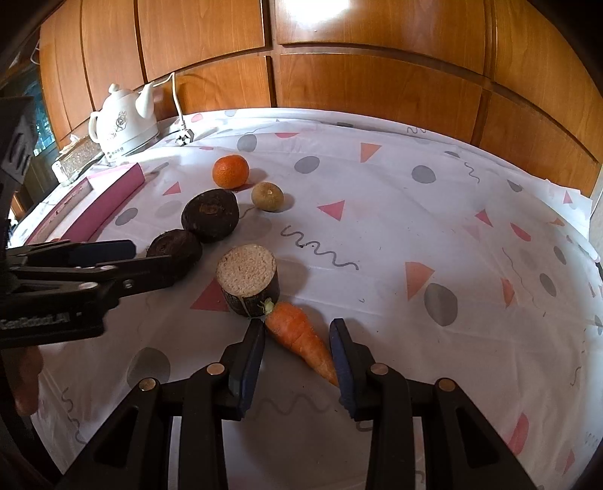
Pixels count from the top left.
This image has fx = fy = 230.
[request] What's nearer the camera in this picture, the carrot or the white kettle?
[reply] The carrot sits closer.
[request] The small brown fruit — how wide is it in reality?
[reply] Approximately 2.9 cm.
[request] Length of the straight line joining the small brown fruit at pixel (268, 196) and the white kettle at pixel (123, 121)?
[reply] About 43.8 cm, straight-line.
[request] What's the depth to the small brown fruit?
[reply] The small brown fruit sits about 19.0 cm away.
